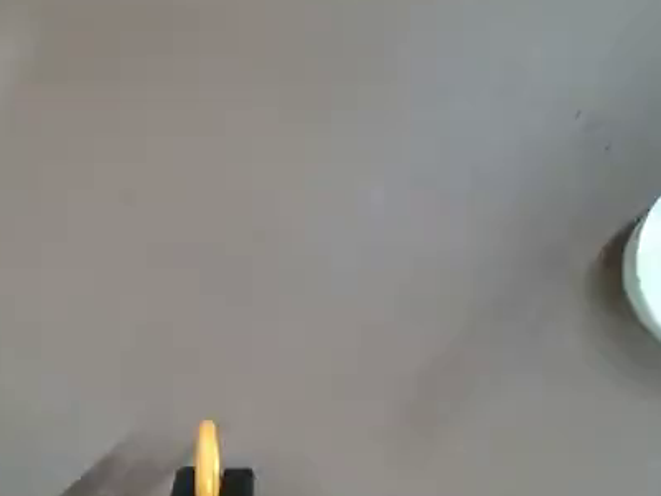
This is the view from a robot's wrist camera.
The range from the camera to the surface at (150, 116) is 44 centimeters.
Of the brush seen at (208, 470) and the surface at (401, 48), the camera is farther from the surface at (401, 48).
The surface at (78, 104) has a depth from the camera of 44 centimeters.
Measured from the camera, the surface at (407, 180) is 44 centimeters away.
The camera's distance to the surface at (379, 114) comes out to 44 centimeters.
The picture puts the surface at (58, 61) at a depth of 44 centimeters.
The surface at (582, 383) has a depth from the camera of 42 centimeters.
